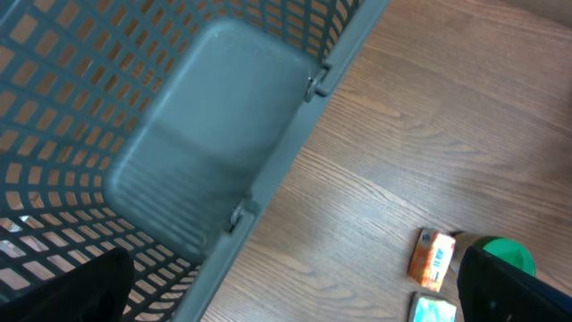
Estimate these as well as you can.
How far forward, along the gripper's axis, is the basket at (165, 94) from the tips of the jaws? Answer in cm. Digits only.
39.3
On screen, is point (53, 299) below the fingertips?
Yes.
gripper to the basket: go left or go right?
left
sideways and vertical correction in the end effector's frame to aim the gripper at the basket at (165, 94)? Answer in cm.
left by 19.5 / down by 3.5
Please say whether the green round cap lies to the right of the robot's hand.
Yes.
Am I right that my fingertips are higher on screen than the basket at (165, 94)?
No.
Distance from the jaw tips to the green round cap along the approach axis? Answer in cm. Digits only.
19.8
